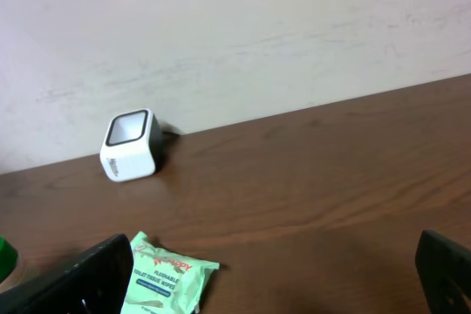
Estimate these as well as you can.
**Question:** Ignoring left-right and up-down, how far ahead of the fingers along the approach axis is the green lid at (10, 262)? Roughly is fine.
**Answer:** 0.13 metres

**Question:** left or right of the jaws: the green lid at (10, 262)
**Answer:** left

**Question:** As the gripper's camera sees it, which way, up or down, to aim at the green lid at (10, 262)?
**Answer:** down

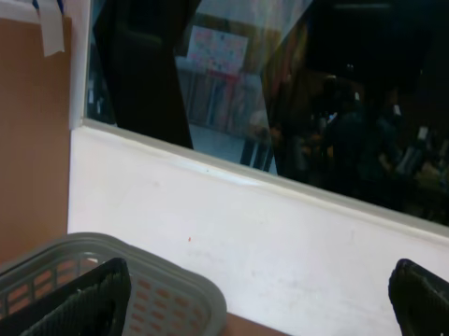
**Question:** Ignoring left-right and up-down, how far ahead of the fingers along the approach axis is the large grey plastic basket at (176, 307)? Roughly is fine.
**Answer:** 0.26 metres

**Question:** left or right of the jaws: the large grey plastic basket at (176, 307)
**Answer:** left

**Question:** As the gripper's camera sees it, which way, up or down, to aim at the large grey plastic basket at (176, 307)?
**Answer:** down

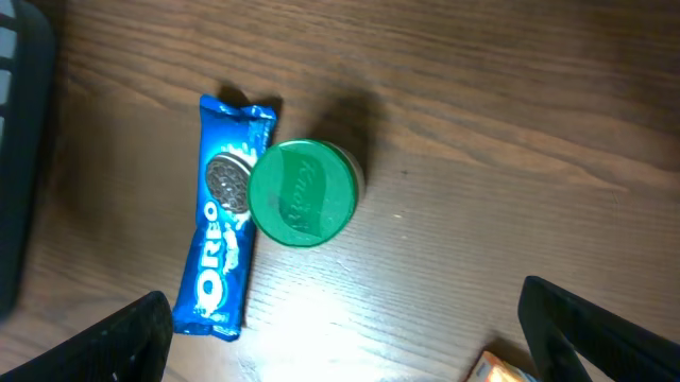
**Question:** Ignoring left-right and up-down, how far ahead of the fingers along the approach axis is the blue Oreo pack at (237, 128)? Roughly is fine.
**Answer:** 0.19 metres

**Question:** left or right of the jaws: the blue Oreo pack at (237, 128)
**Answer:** left

